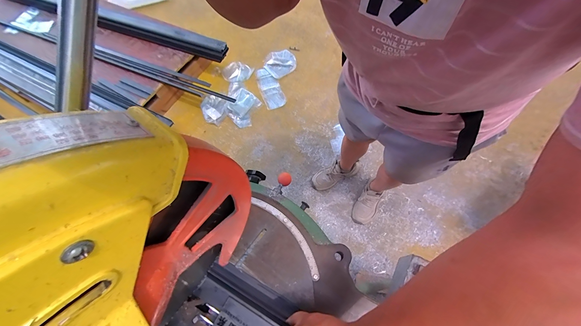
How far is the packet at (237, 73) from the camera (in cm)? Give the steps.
Opposite edges: (221, 71), (252, 71)
Physical span ≈ 21.8 cm
Apparent span = 252 - 221 = 31 px
Focal length ≈ 250 px
Distance = focal length × physical span / apparent span = 250 × 21.8 / 31 = 175.8 cm
